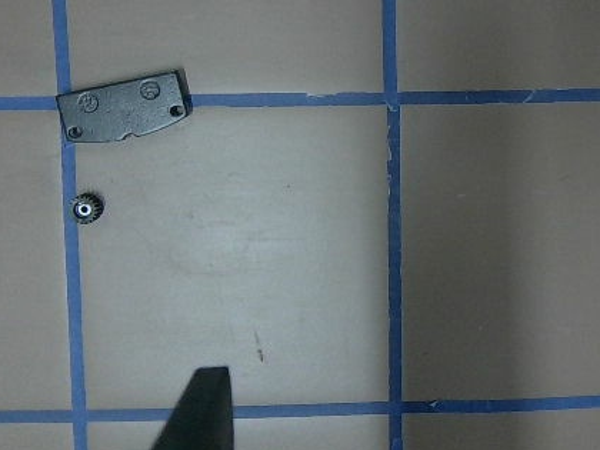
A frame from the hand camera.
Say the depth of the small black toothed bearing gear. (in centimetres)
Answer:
48.9 centimeters.
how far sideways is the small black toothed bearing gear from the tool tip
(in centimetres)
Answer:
Left: 23.0 centimeters.
